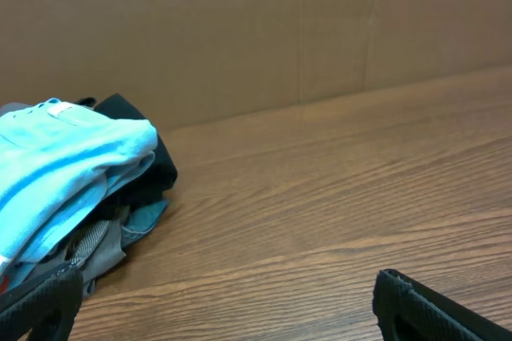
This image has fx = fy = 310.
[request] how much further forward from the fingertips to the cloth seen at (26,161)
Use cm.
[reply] 16.8 cm
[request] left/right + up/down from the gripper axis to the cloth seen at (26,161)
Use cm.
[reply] 17.5 cm left and 3.6 cm down
